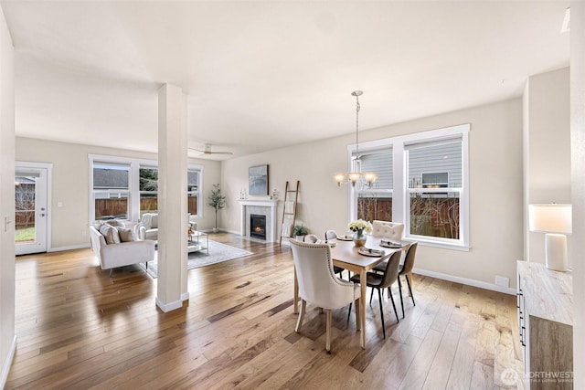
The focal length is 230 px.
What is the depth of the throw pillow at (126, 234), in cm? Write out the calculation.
Edge pixels: (119, 236), (134, 236)
True size ≈ 26.8 cm
Apparent size = 134 - 119 = 15 px
Depth = focal length * true size / apparent size = 230 * 26.8 / 15 = 410.9 cm
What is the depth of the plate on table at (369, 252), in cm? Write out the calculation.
Edge pixels: (358, 250), (384, 255)
True size ≈ 28.4 cm
Apparent size = sqrt((384 - 358)^2 + (255 - 250)^2) = 26 px
Depth = focal length * true size / apparent size = 230 * 28.4 / 26 = 251.2 cm
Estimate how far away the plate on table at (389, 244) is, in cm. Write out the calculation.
Edge pixels: (380, 242), (402, 247)
True size ≈ 27.8 cm
Apparent size = sqrt((402 - 380)^2 + (247 - 242)^2) = 23 px
Depth = focal length * true size / apparent size = 230 * 27.8 / 23 = 278.0 cm
